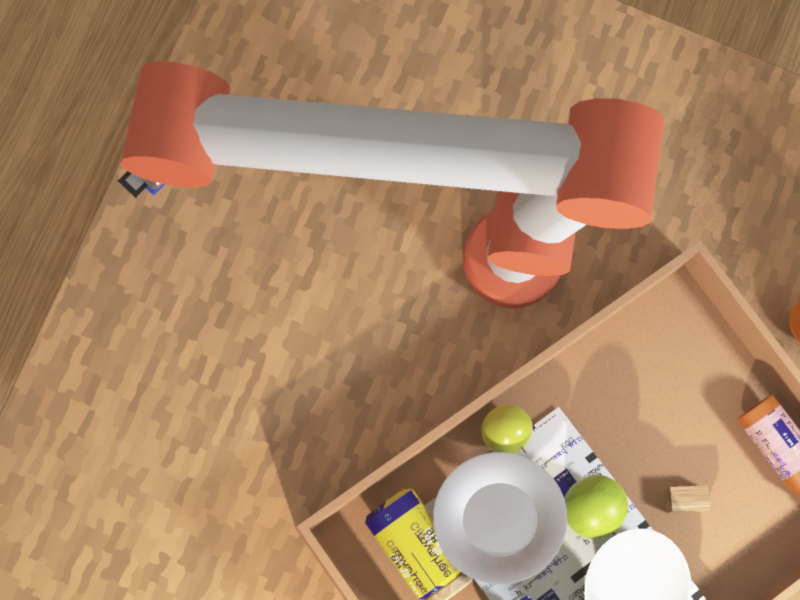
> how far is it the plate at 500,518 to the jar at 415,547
0.11 meters
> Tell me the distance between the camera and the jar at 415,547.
1.79 meters
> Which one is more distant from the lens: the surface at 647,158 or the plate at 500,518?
the plate at 500,518
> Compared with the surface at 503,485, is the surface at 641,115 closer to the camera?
yes
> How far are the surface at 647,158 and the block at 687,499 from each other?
0.54 meters
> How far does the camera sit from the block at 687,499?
1.86 meters
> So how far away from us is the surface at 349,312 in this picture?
1.91 meters
